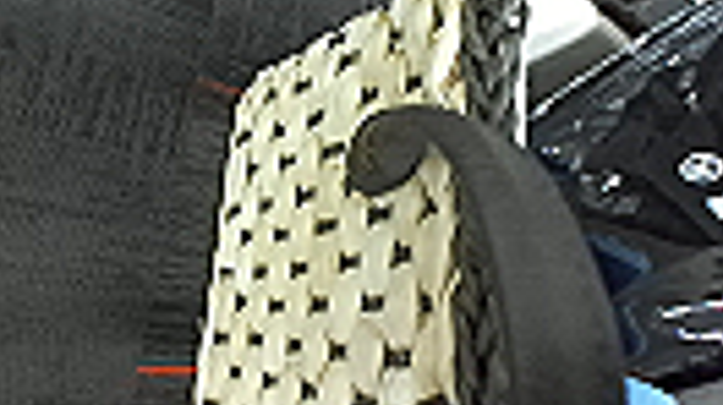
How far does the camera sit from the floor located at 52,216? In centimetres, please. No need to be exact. 49 cm
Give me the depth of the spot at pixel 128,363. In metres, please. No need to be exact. 0.52 m
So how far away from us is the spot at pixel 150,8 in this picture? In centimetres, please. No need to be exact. 55 cm
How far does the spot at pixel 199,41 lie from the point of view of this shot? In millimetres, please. 584 mm
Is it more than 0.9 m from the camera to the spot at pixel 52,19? No
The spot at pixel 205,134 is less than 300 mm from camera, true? No
